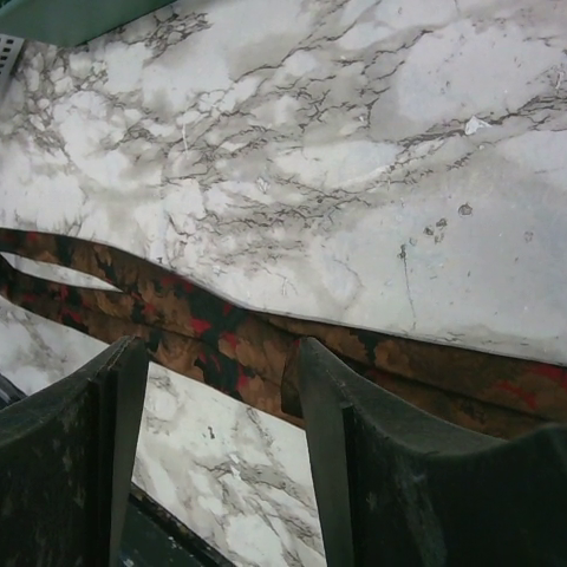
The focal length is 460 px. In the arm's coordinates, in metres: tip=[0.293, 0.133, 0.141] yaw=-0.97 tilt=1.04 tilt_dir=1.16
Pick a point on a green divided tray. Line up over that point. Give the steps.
Green divided tray: at (59, 23)
Going straight down, the gripper lands at: (389, 312)
Gap right in the picture: about -0.238 m
Gap up in the picture: about 0.213 m
Picture right, in the arm's axes = (cos(yaw), sin(yaw)) = (cos(-0.97), sin(-0.97)) = (0.565, -0.825)
Picture up, in the arm's axes = (-sin(yaw), cos(yaw)) = (0.825, 0.565)
Move = gap right * picture right + gap up * picture up = -0.238 * (0.565, -0.825) + 0.213 * (0.825, 0.565) = (0.041, 0.317) m
New position = tip + move = (0.293, 0.133) + (0.041, 0.317) = (0.334, 0.450) m
Distance to move = sqrt(0.041^2 + 0.317^2) = 0.320 m
Lined up before moving (within 0.02 m)? 0.320 >= 0.02, so no
